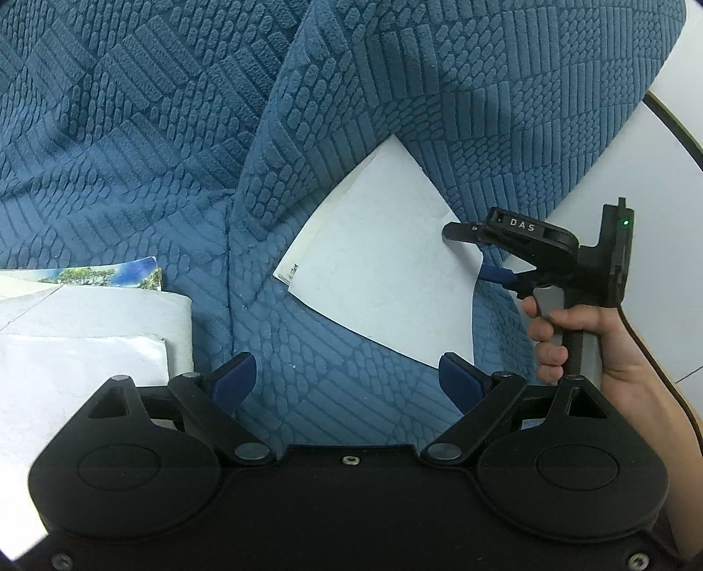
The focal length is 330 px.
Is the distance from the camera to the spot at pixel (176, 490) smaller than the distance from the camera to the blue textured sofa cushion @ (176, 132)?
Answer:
yes
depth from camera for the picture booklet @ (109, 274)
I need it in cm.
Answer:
roughly 15.8 centimetres
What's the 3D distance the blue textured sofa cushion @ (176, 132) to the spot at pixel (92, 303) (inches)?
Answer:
roughly 6.5 inches
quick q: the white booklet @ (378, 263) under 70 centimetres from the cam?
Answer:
yes
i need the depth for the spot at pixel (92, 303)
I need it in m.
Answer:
roughly 0.139 metres
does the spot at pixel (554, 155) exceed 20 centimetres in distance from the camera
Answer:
yes
